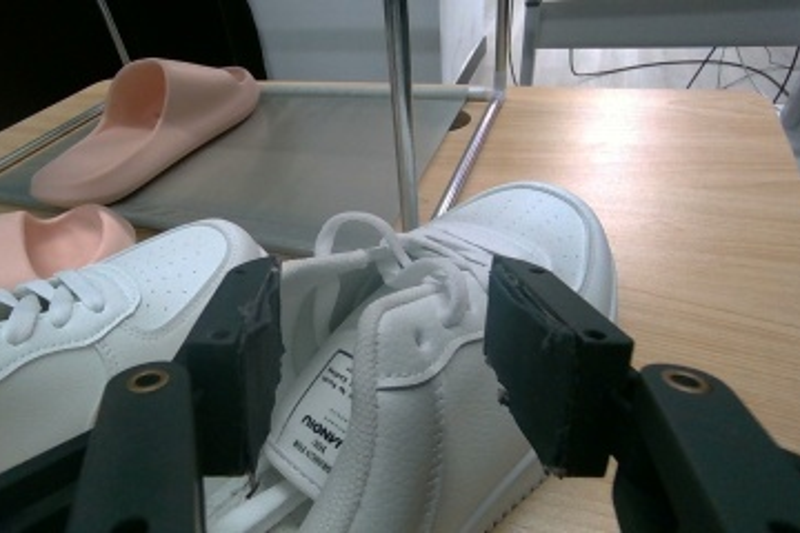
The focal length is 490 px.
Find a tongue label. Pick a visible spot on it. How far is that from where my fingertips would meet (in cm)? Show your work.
Where the fingertips would meet: at (381, 293), depth ≈ 11.2 cm
Tongue label: at (310, 440), depth ≈ 15.6 cm
Forward = object depth - fingertip depth = 15.6 - 11.2 = 4.4 cm
Right of the fingertips ≈ -2.0 cm
Down from the fingertips ≈ 5.0 cm
Total distance = √(forward² + right² + down²) = √(4.4² + (-2.0)² + 5.0²) = 7.0 cm
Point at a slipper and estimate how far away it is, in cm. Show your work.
Pixel: (176, 103)
Opposite edges: (31, 192), (221, 69)
Size in pixels = √((221 - 31)² + (192 - 69)²) = 226 px
Real size ≈ 20.4 cm
Distance from the camera = focal length × real size / size in pixels = 490 × 20.4 / 226 = 44.2 cm
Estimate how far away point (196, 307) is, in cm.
22.0
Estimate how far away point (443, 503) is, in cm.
12.9
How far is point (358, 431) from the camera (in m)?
0.114
